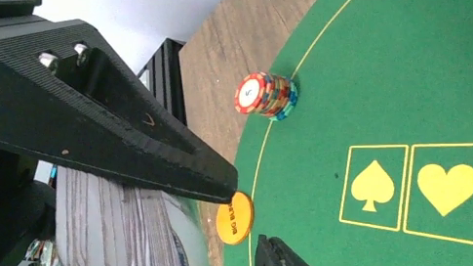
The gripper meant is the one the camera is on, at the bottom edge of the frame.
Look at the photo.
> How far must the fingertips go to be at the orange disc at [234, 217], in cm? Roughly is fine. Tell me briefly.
27 centimetres in a straight line.
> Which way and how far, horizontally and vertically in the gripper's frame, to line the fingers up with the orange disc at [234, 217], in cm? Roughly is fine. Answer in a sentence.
Move the gripper 5 centimetres to the right and 16 centimetres down.
